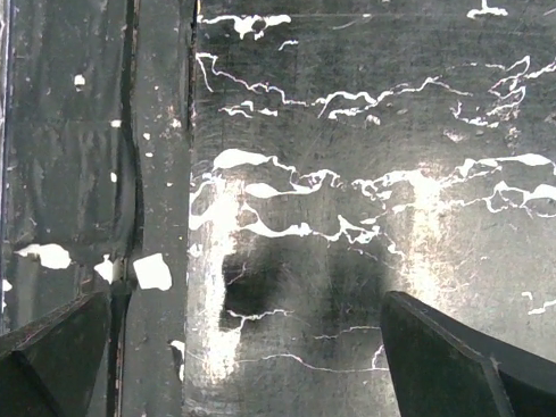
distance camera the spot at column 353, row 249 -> approximately 22.9 centimetres
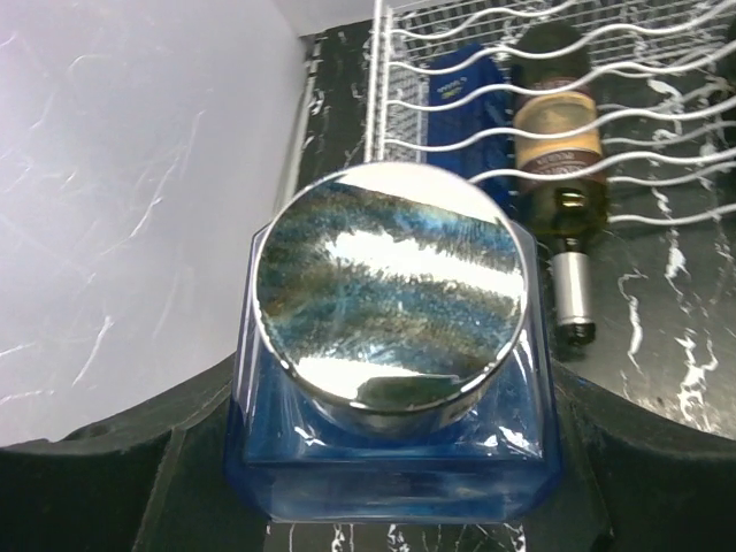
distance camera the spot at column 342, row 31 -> approximately 66.3 centimetres
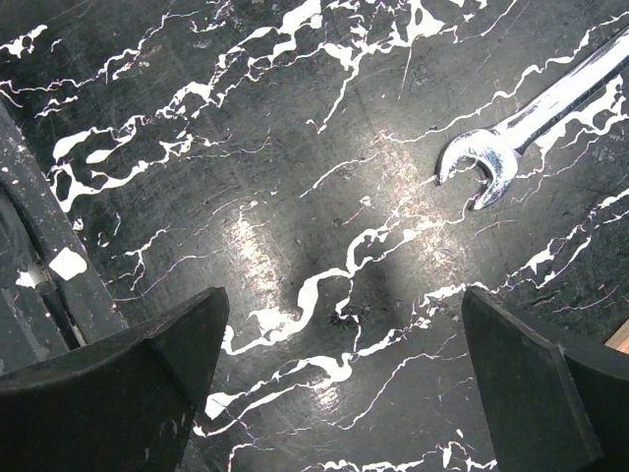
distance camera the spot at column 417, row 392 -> approximately 25.2 centimetres
